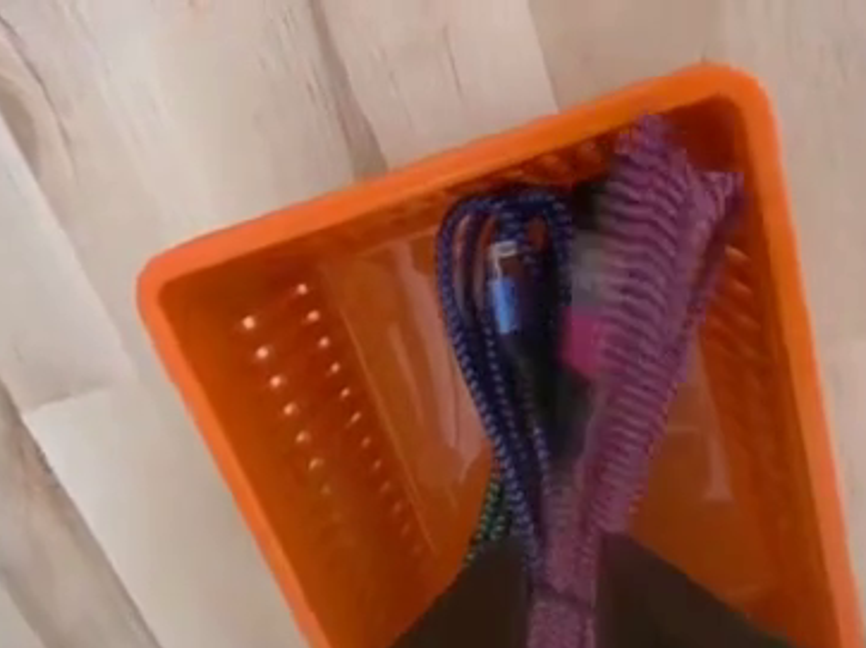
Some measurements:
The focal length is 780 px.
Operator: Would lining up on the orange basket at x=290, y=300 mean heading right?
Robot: No
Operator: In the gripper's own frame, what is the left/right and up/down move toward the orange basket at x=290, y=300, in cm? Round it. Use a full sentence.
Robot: The sideways and vertical offset from the gripper's axis to the orange basket at x=290, y=300 is 6 cm left and 2 cm up.
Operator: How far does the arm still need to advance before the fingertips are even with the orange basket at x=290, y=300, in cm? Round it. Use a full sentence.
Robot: The axial distance from the jaws to the orange basket at x=290, y=300 is 9 cm.
